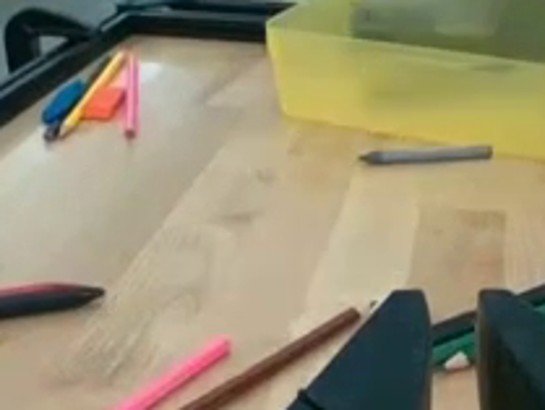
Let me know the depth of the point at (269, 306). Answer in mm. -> 405
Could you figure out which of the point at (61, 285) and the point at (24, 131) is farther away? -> point at (24, 131)
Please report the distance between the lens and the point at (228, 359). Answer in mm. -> 372
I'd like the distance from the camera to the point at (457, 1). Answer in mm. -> 713
